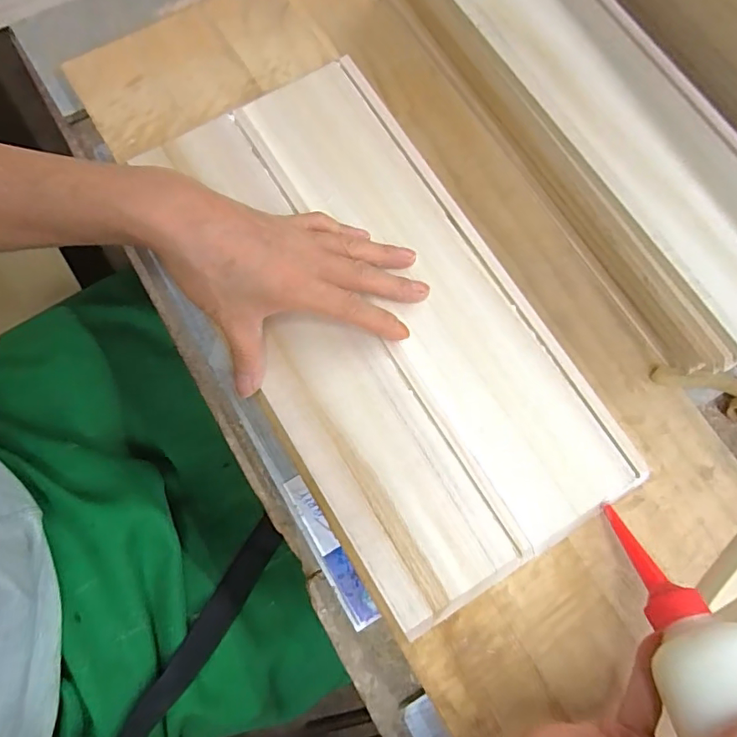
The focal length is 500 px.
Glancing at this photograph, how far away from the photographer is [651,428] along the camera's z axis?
35.3cm

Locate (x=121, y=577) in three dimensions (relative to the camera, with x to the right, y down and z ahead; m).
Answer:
(-0.169, 0.143, 0.335)

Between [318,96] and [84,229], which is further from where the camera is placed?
[318,96]

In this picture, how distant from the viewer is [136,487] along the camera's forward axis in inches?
14.15

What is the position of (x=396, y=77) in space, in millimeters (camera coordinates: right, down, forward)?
(21, -231, 407)

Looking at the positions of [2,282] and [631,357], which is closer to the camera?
[631,357]

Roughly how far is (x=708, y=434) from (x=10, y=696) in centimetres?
45.1

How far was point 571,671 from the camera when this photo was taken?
0.307 metres

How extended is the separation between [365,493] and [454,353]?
0.368 feet

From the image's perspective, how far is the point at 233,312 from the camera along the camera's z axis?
11.60 inches

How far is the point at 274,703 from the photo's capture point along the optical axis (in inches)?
14.97

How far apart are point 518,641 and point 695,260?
0.255 metres

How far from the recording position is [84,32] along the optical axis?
0.428 metres

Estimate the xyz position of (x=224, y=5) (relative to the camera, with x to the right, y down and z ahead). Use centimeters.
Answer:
(-12.1, -30.1, 41.9)

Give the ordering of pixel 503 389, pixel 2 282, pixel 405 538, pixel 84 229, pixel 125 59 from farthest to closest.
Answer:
pixel 2 282
pixel 125 59
pixel 503 389
pixel 405 538
pixel 84 229

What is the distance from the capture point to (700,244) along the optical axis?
0.317 meters

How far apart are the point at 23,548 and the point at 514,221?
39.6cm

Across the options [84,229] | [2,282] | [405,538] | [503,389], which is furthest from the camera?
[2,282]

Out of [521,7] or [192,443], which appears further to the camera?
[192,443]

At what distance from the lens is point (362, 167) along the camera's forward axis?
1.229ft

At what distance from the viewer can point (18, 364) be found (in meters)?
0.383

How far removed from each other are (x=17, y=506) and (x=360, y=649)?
0.233 m

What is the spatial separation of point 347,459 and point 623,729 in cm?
20.6
